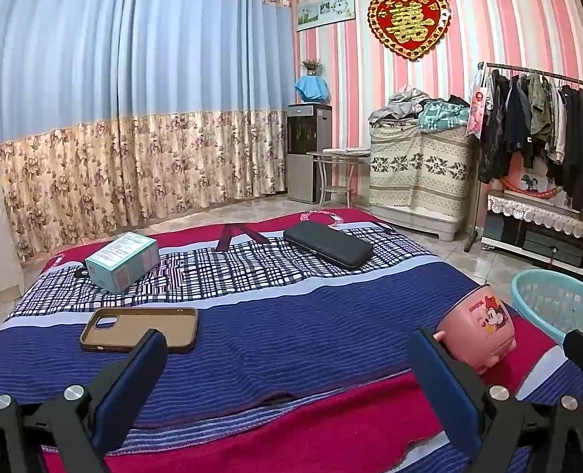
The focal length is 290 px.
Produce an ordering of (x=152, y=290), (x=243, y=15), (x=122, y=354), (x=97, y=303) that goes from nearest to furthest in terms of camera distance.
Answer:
(x=122, y=354), (x=97, y=303), (x=152, y=290), (x=243, y=15)

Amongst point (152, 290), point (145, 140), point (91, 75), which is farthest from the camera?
point (145, 140)

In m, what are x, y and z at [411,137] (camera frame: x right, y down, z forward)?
(0.876, -0.729, 1.944)

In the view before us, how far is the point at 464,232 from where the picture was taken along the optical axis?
2109 mm

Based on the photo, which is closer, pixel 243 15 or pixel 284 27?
pixel 243 15

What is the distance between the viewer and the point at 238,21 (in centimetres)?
237.5

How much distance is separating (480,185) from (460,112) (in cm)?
57.1

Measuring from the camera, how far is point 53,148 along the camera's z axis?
1.594 metres

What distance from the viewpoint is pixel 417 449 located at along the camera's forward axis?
170 millimetres

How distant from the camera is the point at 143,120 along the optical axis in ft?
6.827

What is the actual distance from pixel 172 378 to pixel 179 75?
2640 mm

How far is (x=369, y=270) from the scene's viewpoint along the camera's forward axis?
457 mm

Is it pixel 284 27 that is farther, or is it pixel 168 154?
pixel 284 27

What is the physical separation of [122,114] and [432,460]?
100.96 inches

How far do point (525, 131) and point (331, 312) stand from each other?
1.932 meters

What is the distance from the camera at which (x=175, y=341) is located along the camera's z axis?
0.294 meters

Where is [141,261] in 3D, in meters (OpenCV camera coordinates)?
(-0.234, 0.038, 0.419)

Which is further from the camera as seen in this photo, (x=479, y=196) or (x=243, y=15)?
(x=243, y=15)

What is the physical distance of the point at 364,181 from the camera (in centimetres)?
271.8

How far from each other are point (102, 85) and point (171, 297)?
89.87 inches

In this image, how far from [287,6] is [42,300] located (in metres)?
3.737

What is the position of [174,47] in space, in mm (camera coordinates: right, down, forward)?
(-1010, -1670, 2048)

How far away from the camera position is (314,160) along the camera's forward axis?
2.855 m
